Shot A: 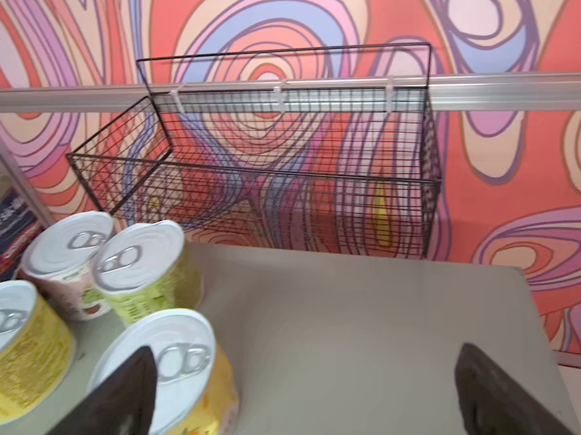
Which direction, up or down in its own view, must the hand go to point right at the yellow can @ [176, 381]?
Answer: Down.
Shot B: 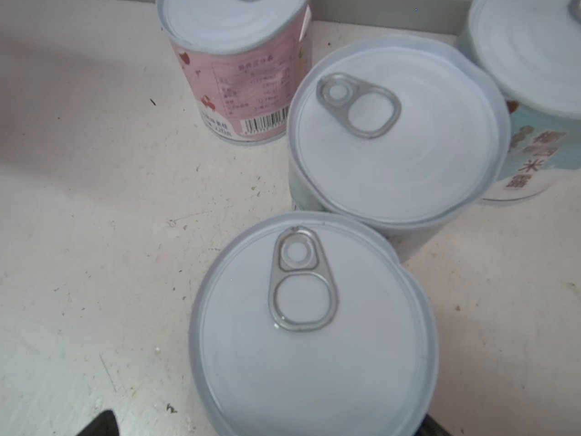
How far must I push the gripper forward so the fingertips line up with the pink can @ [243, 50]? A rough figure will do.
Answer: Roughly 0.09 meters.
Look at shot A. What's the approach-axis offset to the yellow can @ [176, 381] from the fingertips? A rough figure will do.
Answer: Roughly 0.06 meters.
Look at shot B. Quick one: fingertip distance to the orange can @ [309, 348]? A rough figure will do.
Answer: Roughly 0.03 meters.
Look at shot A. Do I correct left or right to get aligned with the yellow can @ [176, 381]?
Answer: Left.
